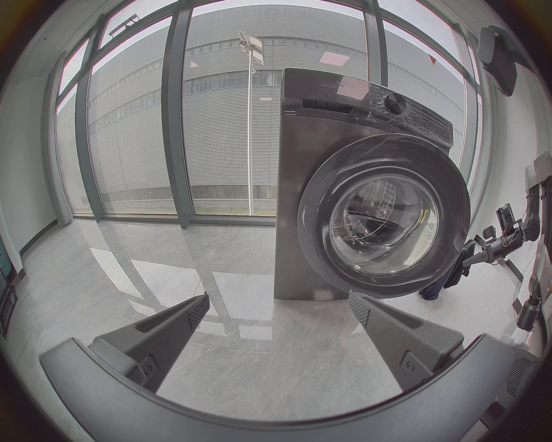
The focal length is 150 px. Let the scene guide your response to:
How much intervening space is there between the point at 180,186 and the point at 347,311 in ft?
4.50

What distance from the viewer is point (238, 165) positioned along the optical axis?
108.2 cm

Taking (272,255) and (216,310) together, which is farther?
(272,255)

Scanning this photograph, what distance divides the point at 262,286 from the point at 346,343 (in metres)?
0.47

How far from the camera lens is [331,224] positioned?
16.83 inches

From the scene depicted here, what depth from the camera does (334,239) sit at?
458mm

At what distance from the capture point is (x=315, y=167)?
0.36 meters

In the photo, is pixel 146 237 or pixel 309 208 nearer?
pixel 309 208

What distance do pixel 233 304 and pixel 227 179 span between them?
90.1 centimetres

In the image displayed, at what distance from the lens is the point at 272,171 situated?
1099 millimetres

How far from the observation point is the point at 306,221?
1.326 feet

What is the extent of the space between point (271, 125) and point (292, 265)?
0.93 meters

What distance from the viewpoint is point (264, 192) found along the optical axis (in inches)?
46.36

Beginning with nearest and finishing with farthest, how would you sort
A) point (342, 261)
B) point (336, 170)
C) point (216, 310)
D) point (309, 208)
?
point (336, 170), point (309, 208), point (342, 261), point (216, 310)

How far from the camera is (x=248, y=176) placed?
111.8 centimetres

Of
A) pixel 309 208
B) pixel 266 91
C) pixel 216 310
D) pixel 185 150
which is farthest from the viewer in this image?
pixel 185 150

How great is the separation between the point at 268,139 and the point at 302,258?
2.852 feet

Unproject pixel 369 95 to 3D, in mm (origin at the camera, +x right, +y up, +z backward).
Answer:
(227, 306, -258)

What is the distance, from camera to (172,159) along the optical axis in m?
0.91

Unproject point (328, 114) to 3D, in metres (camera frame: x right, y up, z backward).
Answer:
(0.125, 0.251, -0.297)

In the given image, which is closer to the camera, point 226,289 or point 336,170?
point 336,170

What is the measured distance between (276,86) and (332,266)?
112.8 centimetres

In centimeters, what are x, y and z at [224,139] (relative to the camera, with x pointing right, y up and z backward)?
(-37.6, 59.6, -98.7)
